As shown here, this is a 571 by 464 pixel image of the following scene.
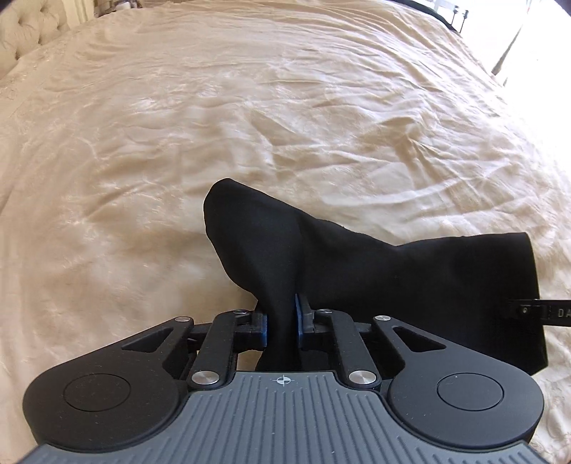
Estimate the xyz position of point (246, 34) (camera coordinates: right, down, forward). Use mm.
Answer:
(-102, -538, 542)

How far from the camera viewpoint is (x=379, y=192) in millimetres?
277

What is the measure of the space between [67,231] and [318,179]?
29.1cm

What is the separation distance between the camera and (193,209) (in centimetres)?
24.7

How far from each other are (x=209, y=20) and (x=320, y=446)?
3.313 feet

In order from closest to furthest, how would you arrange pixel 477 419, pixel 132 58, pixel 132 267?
pixel 477 419, pixel 132 267, pixel 132 58

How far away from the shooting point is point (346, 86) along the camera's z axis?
38.7cm

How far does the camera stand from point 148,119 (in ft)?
1.034

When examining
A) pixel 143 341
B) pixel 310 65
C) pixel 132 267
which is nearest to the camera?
pixel 143 341

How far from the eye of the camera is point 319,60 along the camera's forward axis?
0.439 m

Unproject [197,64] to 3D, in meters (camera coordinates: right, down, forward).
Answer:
(-0.174, -0.344, 0.421)

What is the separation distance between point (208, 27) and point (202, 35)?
0.092 metres

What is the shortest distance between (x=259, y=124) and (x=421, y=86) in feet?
1.243

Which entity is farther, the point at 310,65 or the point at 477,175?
the point at 310,65

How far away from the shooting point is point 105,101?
1.153 feet

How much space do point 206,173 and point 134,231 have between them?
0.097m

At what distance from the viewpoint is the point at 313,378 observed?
6.2 centimetres

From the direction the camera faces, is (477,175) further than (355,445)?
Yes

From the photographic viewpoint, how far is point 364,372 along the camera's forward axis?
63 millimetres

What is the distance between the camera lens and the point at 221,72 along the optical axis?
395mm

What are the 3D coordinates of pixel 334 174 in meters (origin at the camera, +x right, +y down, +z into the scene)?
(0.055, -0.070, 0.285)

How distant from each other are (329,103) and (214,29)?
539mm

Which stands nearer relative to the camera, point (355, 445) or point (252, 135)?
point (355, 445)
